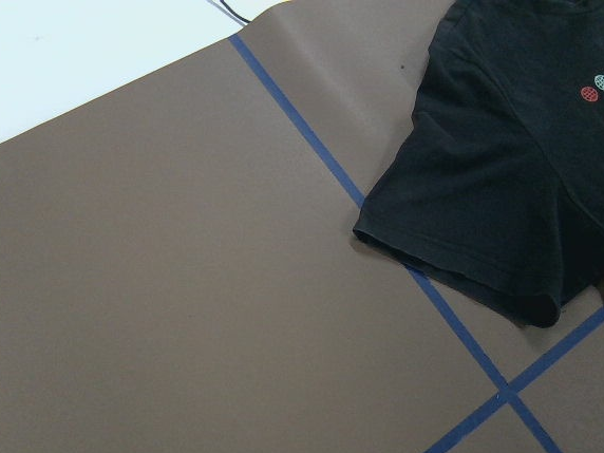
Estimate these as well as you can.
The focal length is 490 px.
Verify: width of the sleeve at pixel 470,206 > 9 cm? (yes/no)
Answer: Yes.
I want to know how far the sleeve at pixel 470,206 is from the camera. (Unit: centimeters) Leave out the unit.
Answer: 42.5
